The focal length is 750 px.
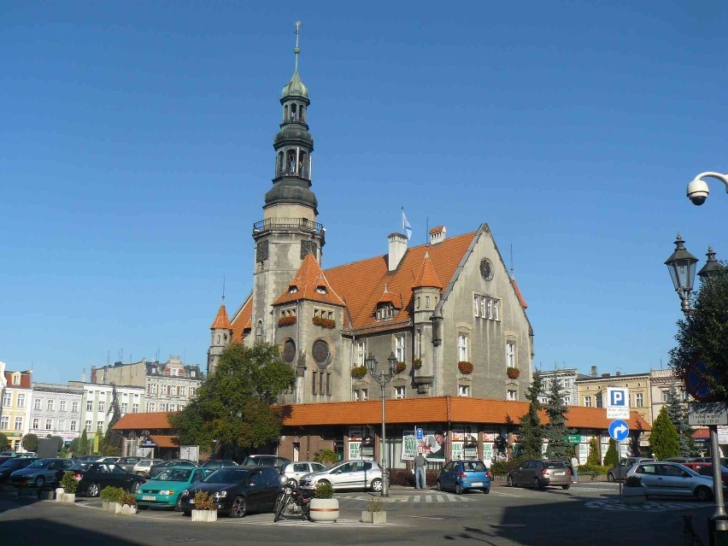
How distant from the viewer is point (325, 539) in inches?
709

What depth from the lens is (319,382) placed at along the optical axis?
5753 cm

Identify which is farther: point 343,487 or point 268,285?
point 268,285

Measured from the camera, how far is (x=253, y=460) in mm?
40969

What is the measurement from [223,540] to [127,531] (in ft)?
10.7

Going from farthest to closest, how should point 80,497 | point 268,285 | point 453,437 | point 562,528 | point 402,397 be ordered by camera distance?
point 268,285 → point 402,397 → point 453,437 → point 80,497 → point 562,528

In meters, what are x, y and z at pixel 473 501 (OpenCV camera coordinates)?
(4.51, 9.40, 30.77)

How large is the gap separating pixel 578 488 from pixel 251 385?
21.7 m

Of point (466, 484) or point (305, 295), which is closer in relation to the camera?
point (466, 484)

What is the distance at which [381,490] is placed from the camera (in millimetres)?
35375

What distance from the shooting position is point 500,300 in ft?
190

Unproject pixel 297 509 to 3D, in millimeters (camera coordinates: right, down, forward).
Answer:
(-2079, 7431, 23531)

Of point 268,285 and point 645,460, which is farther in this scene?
point 268,285

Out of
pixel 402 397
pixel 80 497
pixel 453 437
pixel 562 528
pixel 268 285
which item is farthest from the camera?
pixel 268 285

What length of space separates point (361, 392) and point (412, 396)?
634 centimetres

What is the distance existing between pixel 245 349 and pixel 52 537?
3402 cm

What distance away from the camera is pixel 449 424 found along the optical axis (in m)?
44.1

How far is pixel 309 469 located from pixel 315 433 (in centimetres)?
1502

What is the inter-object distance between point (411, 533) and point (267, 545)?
4631mm

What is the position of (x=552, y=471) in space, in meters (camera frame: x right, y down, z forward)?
(9.67, 10.17, 38.47)

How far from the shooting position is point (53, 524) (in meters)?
20.5

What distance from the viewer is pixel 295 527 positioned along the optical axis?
21.0 metres

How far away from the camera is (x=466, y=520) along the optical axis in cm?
2311
